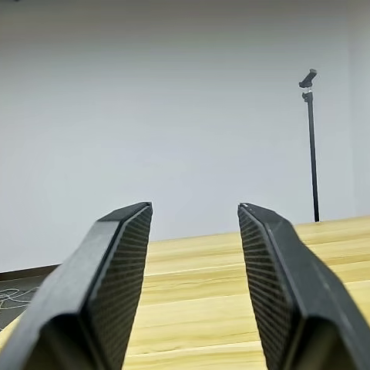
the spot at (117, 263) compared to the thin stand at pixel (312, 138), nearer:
spot at (117, 263)
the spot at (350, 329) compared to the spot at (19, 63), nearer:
spot at (350, 329)
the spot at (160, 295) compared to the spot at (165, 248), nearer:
spot at (160, 295)
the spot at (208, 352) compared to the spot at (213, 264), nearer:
spot at (208, 352)
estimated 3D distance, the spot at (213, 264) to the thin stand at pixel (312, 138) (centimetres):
71.5
